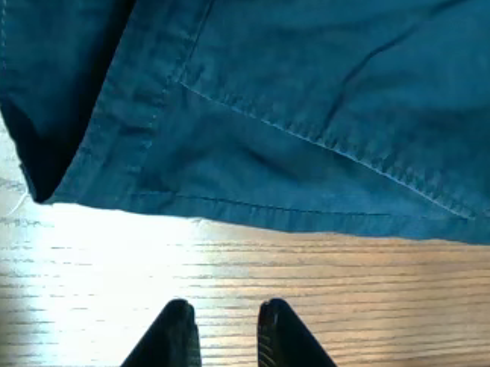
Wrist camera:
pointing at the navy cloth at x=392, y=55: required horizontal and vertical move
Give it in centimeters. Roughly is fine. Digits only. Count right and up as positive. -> +6, +2
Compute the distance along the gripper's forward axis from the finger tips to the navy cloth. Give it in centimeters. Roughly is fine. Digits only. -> 12
